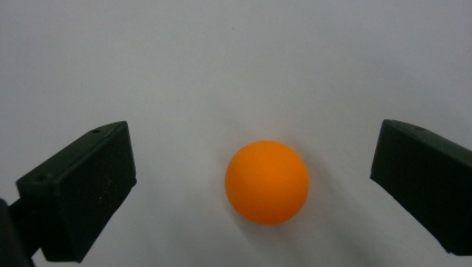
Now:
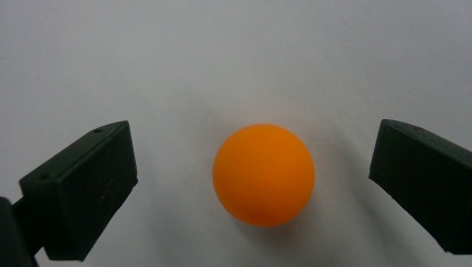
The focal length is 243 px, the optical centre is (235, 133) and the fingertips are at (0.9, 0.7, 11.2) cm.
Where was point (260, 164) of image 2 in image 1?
[264, 171]
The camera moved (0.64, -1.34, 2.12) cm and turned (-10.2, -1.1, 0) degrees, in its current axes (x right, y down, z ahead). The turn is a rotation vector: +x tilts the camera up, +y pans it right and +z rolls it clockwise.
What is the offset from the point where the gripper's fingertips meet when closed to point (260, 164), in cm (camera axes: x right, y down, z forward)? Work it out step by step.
In image 1: (264, 171)
Lens distortion: small
Without the rotation = (264, 171) rotated by (10.2, 1.1, 0) degrees = (268, 127)
Parallax in y = 127 - 164 = -37 px
Pixels from centre = 127 - 133 = -6 px
Depth = (focal length * move down - pixels from centre * move ahead) / parallax = (243 * (-1.34) - (-6) * 2.12) / (-37) = (-325.62 - (-12.72)) / (-37) = -312.9 / (-37) = 8.5 cm
Right of the camera = (x - centre x) * depth / focal length = (260 - 235) * 8.5 / 243 = 0.9 cm
Down from the camera = (y - centre y) * depth / focal length = (164 - 133) * 8.5 / 243 = 1.1 cm
From the fingertips = (right, down, depth) - fingertips = (0.9, 1.1, 8.5) - (0.9, 0.7, 11.2) = (0.0, 0.4, -2.7) cm
Between the fingers? maybe
